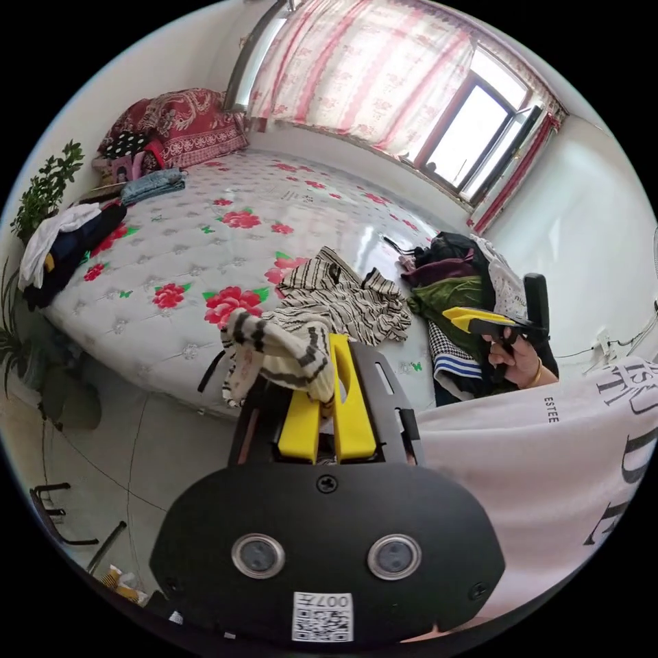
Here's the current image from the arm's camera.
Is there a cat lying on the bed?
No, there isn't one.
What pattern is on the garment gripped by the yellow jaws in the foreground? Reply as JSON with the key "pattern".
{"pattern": "striped"}
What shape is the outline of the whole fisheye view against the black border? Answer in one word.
Circular
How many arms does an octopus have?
An octopus has eight arms.
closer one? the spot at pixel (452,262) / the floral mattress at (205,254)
the floral mattress at (205,254)
